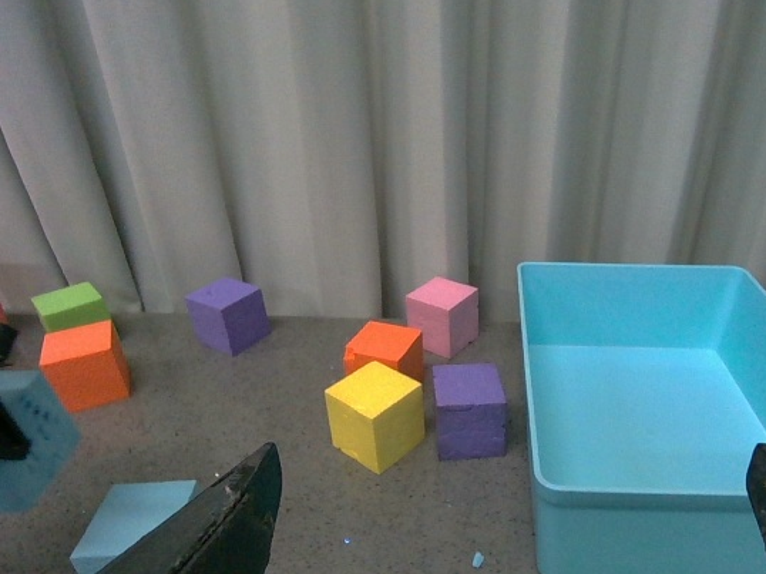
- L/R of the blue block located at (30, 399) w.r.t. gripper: left
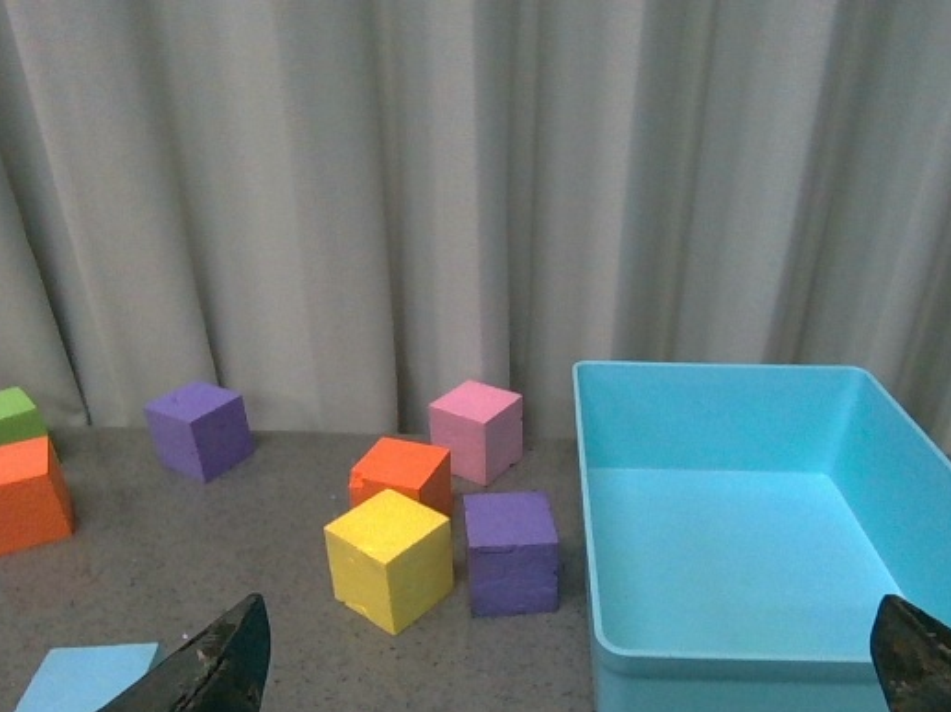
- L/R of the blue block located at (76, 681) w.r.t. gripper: left
